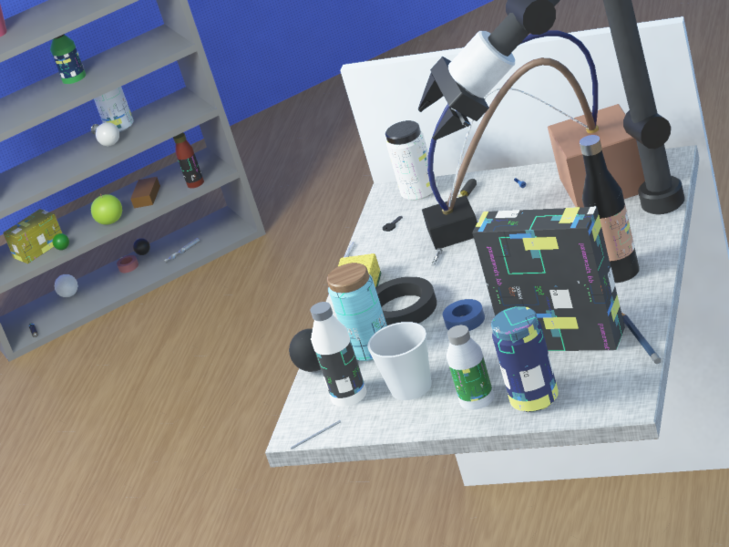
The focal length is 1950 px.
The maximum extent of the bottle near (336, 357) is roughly 0.16 metres.
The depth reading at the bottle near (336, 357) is 2.79 metres.
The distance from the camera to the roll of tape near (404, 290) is 3.04 metres.
